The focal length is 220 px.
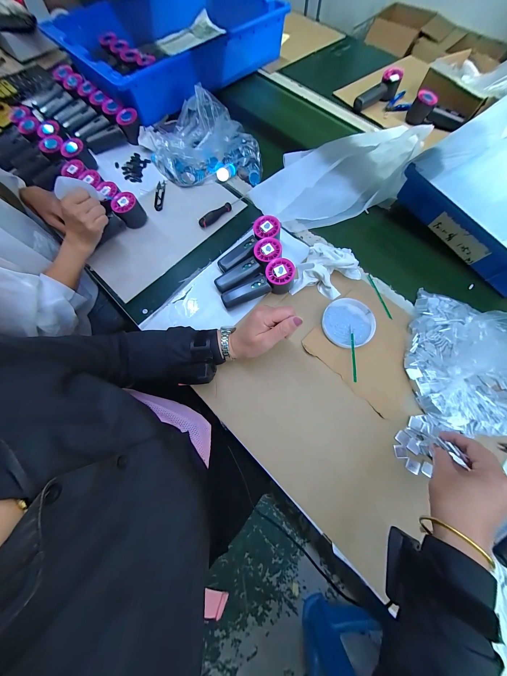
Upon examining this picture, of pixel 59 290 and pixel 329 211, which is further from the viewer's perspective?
pixel 329 211

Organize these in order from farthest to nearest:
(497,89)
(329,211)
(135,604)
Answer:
1. (497,89)
2. (329,211)
3. (135,604)

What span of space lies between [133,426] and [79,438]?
0.189ft

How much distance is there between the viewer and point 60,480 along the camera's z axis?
0.153m

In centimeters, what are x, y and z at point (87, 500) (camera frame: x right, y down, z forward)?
(-12.7, 12.4, 16.7)

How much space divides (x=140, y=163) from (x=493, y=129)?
87.1cm

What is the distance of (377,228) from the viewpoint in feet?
1.794

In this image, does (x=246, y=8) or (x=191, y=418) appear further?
(x=246, y=8)

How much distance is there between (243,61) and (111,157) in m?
0.563

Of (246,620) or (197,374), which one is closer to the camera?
(197,374)

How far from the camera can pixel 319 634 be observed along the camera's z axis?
77.4cm

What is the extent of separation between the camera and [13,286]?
0.370 metres

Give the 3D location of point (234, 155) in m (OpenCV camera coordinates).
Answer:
(-0.050, -0.484, 0.578)

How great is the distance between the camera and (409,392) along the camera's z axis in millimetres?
404

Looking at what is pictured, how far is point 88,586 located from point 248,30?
117.6cm

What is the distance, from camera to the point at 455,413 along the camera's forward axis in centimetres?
36.7

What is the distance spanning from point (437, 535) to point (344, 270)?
0.434m

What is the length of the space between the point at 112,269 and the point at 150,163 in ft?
1.124

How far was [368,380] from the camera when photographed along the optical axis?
0.412 metres

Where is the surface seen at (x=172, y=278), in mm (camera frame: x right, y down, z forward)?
(-181, -135, 489)

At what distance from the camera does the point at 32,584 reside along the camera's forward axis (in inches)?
3.88

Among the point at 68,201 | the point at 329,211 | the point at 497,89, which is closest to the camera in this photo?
the point at 68,201

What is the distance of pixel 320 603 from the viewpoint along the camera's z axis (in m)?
0.844
